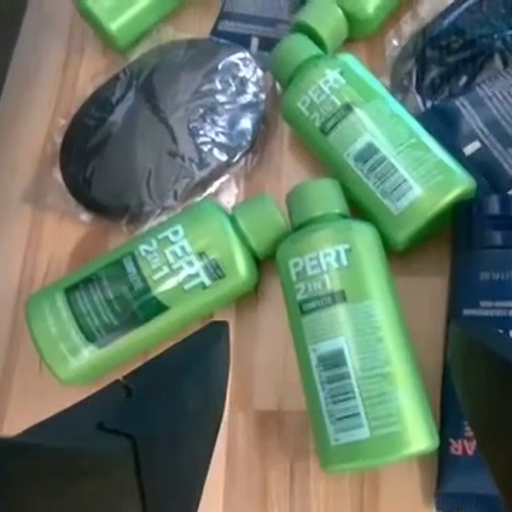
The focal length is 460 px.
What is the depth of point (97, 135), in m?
0.205
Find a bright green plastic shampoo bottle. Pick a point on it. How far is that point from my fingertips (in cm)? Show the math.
Where the fingertips would meet: pixel (348, 335), depth ≈ 10.9 cm
Bright green plastic shampoo bottle: pixel (354, 342), depth ≈ 14.7 cm
Forward = object depth - fingertip depth = 14.7 - 10.9 = 3.8 cm
Right of the fingertips ≈ 0.6 cm
Down from the fingertips ≈ 0.9 cm
Straight-line distance = √(forward² + right² + down²) = √(3.8² + 0.6² + 0.9²) = 4.0 cm
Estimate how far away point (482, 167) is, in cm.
17.3
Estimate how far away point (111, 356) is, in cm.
16.2
